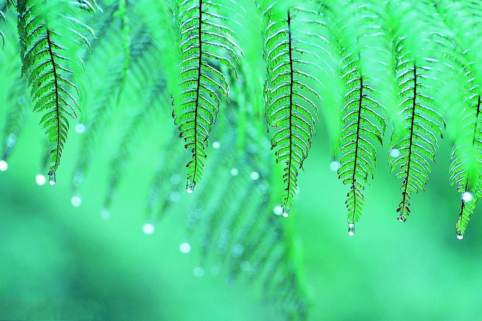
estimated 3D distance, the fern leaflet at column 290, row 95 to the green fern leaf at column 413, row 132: 6 cm
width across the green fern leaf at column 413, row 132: 2 cm
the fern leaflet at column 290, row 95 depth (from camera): 26 cm
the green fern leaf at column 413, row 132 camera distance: 26 cm
